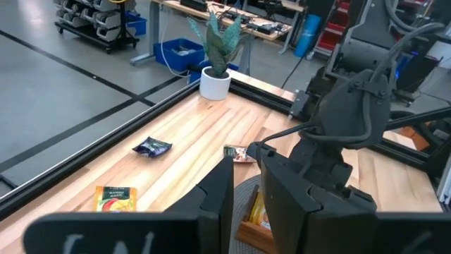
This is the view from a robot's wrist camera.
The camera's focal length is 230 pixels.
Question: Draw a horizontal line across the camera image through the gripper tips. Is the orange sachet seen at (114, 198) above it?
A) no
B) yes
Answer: A

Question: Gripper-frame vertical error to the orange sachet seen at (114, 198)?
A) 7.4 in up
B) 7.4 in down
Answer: B

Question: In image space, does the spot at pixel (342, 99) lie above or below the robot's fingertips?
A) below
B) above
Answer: B

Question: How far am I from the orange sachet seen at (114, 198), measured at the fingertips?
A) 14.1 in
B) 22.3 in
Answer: A

